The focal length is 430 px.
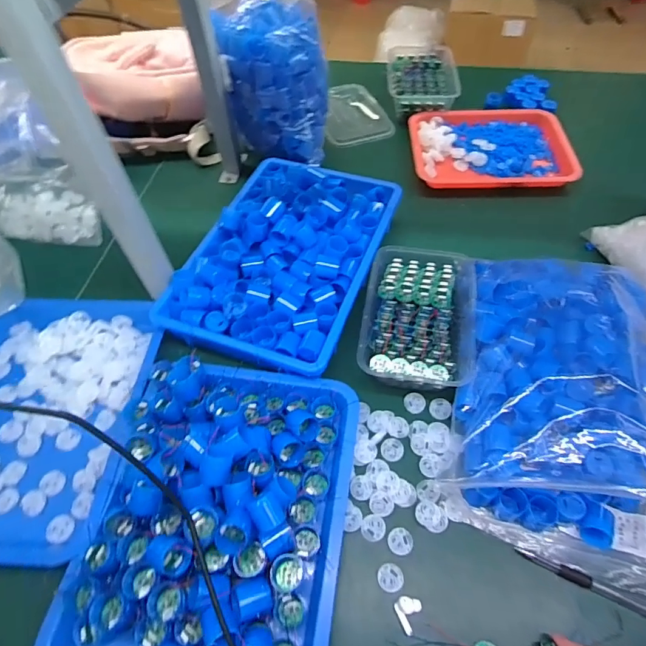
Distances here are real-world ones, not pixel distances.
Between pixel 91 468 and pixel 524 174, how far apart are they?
813mm

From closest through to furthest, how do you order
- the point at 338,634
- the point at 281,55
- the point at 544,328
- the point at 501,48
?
the point at 338,634 → the point at 544,328 → the point at 281,55 → the point at 501,48

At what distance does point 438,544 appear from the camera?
0.454m

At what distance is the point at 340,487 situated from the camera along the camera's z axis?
463 millimetres

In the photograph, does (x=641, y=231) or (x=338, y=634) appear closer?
(x=338, y=634)

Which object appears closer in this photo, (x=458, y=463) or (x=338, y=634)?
(x=338, y=634)

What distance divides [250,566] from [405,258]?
42.7cm

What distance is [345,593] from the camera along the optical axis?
43.8 cm

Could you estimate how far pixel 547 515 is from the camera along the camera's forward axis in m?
0.454

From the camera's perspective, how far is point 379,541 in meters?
0.455

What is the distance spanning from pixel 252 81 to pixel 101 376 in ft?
1.682

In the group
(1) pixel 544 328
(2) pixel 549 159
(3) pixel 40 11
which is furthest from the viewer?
(2) pixel 549 159

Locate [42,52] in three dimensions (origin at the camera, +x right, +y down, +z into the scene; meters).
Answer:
(-0.232, -0.224, 0.370)

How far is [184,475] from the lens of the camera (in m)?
0.433

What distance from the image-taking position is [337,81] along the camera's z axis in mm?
1035

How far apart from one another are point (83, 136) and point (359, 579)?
0.514 m

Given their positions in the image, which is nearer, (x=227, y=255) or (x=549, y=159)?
(x=227, y=255)

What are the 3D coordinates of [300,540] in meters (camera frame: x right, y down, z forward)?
(-0.024, 0.229, 0.455)

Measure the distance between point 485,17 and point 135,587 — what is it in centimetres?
262.0

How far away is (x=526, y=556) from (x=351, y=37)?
8.933 ft

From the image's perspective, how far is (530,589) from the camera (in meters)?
0.433

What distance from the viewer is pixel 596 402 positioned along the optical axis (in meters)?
0.489

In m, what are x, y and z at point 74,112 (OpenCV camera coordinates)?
(-0.227, -0.193, 0.407)
